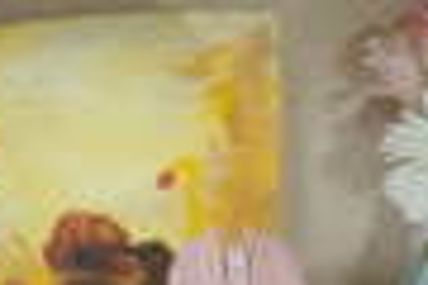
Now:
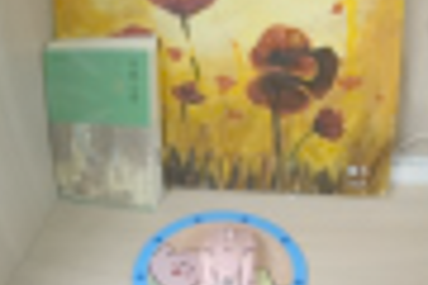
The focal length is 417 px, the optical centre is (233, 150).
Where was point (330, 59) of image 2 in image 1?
[163, 257]
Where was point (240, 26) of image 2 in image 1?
[22, 213]
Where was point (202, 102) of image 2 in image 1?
out of view
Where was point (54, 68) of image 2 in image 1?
out of view
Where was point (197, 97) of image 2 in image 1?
out of view
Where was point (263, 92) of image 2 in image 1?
out of view
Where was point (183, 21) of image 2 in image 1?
out of view
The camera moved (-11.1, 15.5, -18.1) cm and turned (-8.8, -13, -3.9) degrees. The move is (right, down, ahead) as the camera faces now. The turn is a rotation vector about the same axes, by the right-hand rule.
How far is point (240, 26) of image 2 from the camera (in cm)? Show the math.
Match in image 1: (22, 213)
Lens distortion: too large to triangulate
Estimated depth ≈ 53.4 cm
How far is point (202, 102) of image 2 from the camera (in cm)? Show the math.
Match in image 1: out of view, so can't triangulate
Estimated depth ≈ 58.2 cm
